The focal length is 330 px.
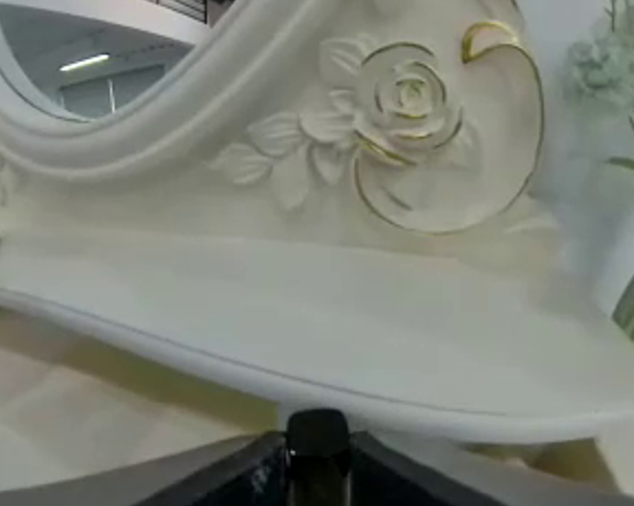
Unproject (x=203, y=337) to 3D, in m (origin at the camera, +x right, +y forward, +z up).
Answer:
(-0.049, 0.136, -0.036)

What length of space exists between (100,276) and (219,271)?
7.9cm

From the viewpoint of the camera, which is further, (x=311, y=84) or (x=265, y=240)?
(x=265, y=240)

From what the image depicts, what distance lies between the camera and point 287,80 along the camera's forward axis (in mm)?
195

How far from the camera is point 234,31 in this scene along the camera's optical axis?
17.8cm

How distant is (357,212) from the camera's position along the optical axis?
0.716ft

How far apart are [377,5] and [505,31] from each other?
75 millimetres

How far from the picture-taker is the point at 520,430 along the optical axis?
9.2 cm

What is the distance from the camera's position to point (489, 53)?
16.3 cm

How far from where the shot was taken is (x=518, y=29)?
0.154 meters

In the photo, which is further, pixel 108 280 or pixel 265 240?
pixel 265 240

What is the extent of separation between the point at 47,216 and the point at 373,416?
0.356 meters

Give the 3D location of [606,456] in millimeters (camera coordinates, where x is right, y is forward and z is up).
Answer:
(122, 98, -84)

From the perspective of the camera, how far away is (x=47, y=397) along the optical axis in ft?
0.666

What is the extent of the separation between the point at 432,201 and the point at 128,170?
0.220 metres

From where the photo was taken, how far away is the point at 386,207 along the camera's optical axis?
21.0 centimetres

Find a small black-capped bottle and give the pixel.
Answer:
(318,493)

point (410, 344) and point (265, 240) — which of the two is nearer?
point (410, 344)
